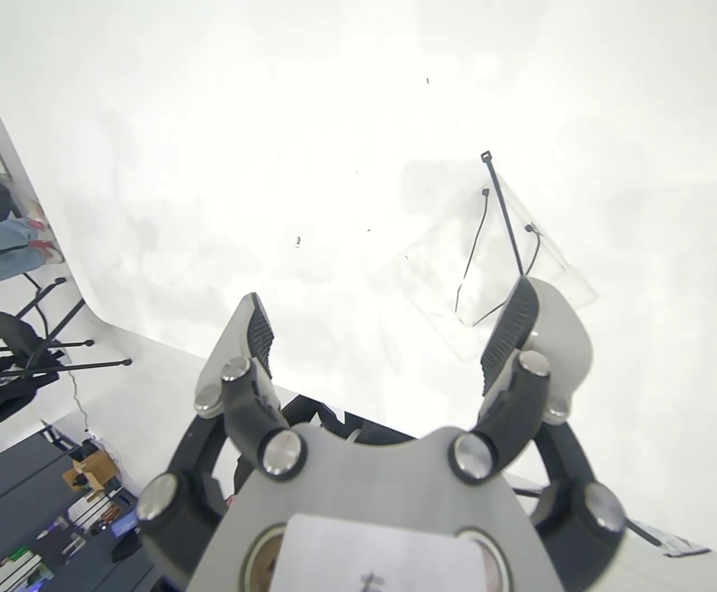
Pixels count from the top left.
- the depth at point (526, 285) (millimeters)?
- Approximately 93 millimeters.
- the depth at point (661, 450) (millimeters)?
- Approximately 194 millimeters.
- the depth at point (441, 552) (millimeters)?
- Approximately 44 millimeters.
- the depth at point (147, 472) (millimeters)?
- Approximately 2845 millimeters.
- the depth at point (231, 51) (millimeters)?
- Approximately 204 millimeters.
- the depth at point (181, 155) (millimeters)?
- Approximately 261 millimeters.
